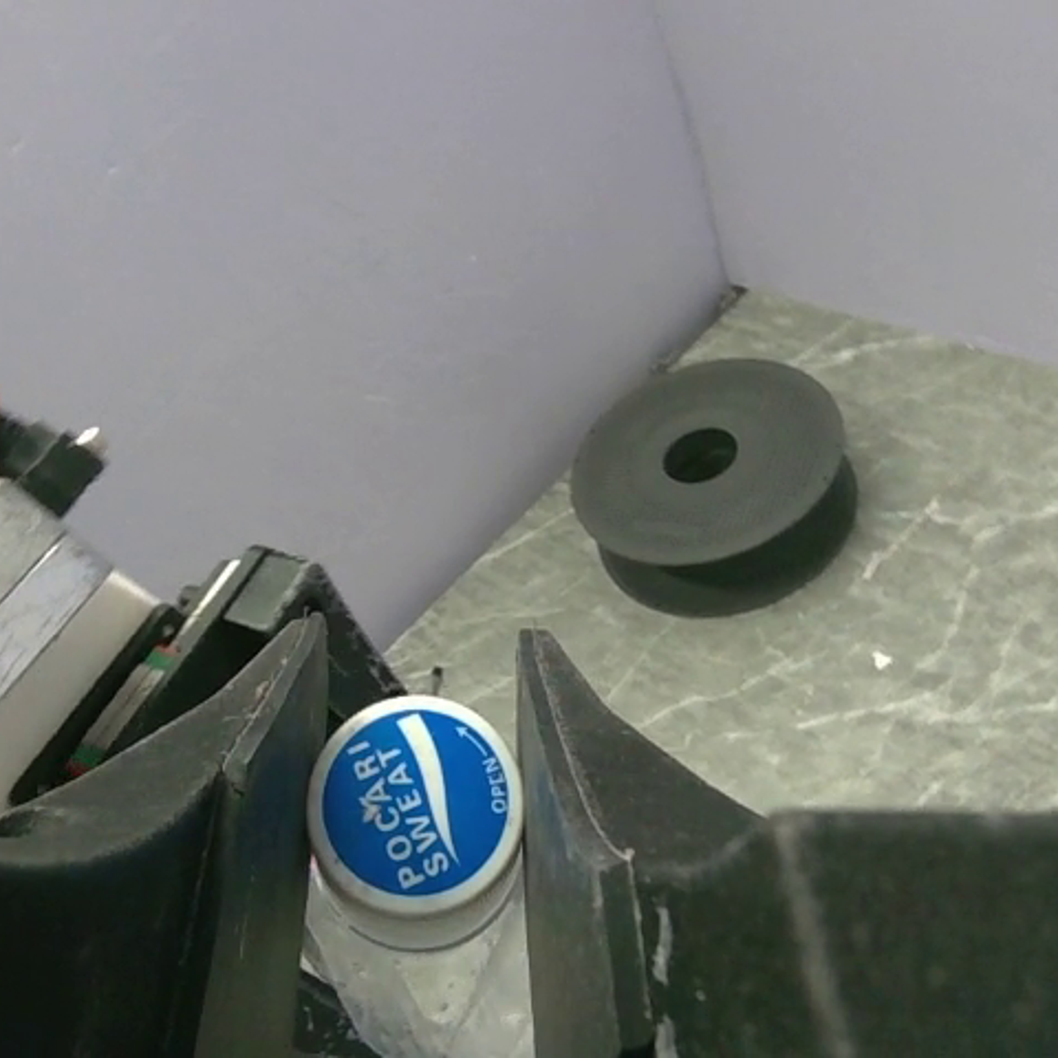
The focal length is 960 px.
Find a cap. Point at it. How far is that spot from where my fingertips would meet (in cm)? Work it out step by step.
Where the fingertips would meet: pixel (423, 645), depth ≈ 14.9 cm
Cap: pixel (417, 799), depth ≈ 12.1 cm
Ahead = object depth − fingertip depth = 12.1 − 14.9 = -2.8 cm
Right of the fingertips ≈ 0.0 cm
Down from the fingertips ≈ 1.6 cm
Distance = √(ahead² + right² + down²) = √((-2.8)² + 0.0² + 1.6²) = 3.2 cm
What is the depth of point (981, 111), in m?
0.609
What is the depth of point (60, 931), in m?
0.053
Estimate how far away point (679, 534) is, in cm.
65.9
